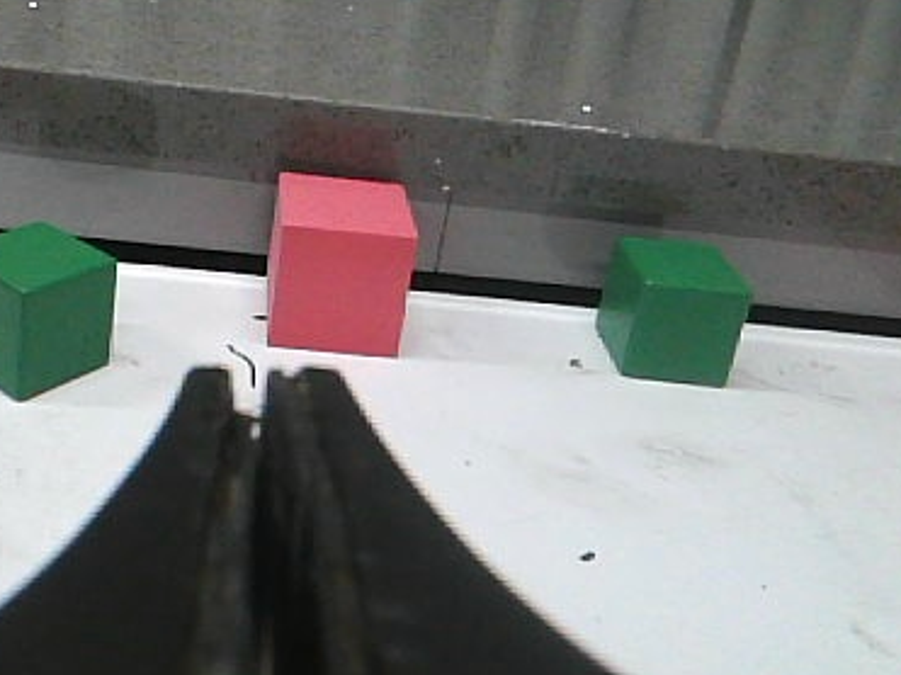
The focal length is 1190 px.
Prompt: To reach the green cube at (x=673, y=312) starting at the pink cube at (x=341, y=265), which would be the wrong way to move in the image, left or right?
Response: left

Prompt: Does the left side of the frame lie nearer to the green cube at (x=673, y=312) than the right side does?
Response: no

